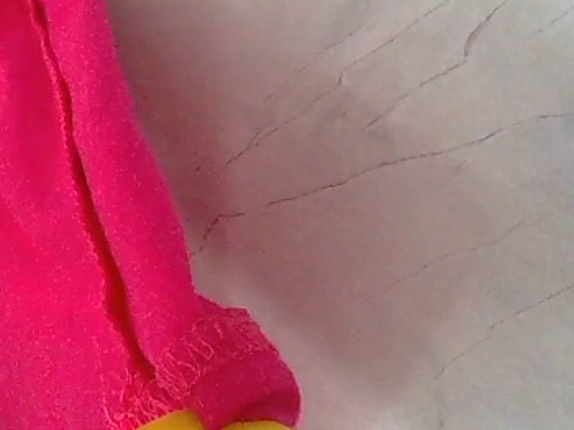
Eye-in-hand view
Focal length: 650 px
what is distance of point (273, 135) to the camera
20.2 centimeters

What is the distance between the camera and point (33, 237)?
24.2 centimeters

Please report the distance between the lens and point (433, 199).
18.4 centimeters

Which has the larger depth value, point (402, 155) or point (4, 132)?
point (4, 132)

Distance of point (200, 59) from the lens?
20.8 centimeters

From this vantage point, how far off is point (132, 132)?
21.1 centimeters

